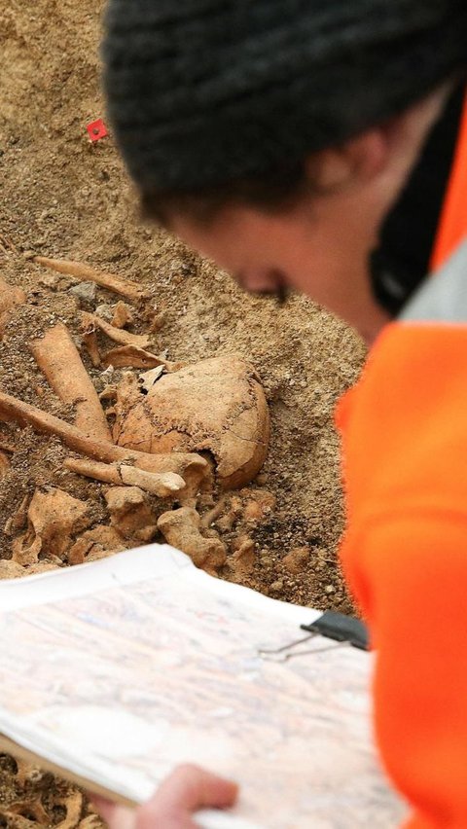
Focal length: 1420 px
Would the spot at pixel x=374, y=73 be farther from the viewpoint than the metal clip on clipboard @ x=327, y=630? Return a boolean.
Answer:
False
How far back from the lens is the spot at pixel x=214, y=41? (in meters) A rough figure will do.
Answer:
0.50 meters.
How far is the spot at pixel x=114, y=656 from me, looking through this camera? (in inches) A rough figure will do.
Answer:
29 inches.
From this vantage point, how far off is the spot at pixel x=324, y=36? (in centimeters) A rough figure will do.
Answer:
50 centimeters.
